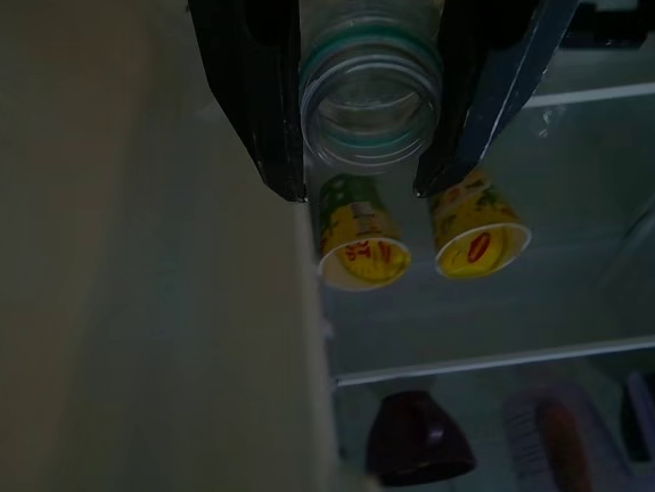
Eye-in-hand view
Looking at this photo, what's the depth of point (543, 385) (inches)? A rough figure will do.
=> About 17 inches.
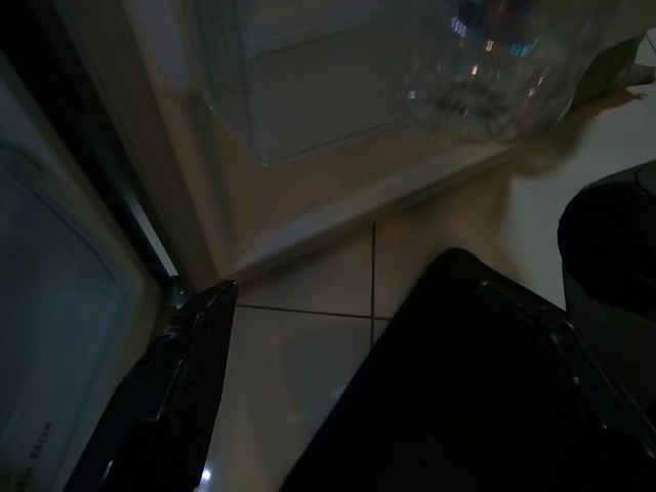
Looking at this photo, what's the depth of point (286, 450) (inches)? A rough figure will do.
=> About 17 inches.
